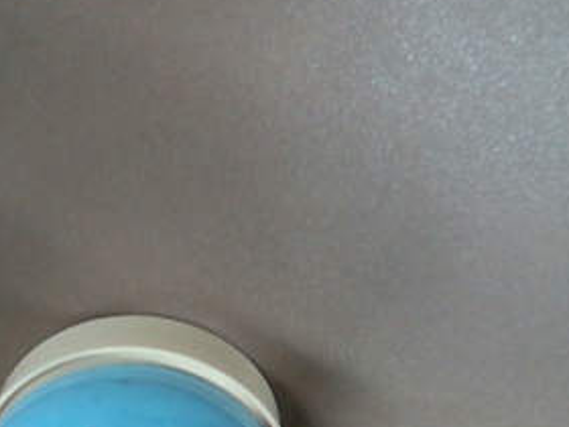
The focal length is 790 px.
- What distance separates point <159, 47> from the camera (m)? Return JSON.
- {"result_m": 0.14}
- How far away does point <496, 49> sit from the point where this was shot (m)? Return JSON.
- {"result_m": 0.14}
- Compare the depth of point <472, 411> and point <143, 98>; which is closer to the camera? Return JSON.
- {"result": "point <143, 98>"}
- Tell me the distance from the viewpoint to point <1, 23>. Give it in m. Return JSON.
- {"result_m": 0.13}
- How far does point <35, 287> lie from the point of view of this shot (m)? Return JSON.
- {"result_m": 0.14}
